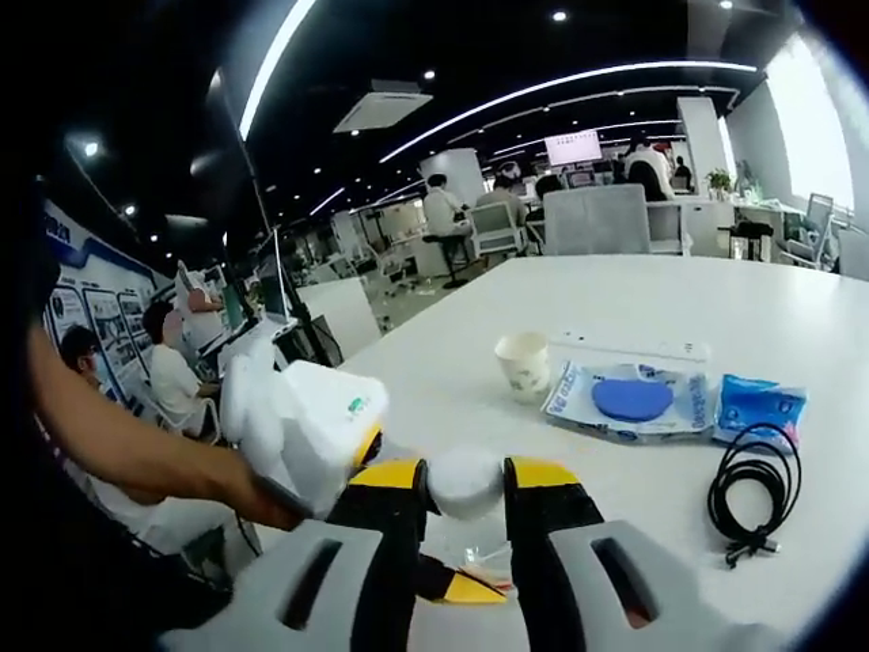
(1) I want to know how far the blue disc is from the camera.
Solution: About 318 mm.
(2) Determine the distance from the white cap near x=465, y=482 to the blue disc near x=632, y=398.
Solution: About 313 mm.
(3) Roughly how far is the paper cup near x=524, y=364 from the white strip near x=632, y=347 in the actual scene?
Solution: About 221 mm.
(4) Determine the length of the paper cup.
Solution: About 99 mm.
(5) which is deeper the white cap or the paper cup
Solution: The paper cup.
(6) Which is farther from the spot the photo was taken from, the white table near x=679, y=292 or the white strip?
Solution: The white table.
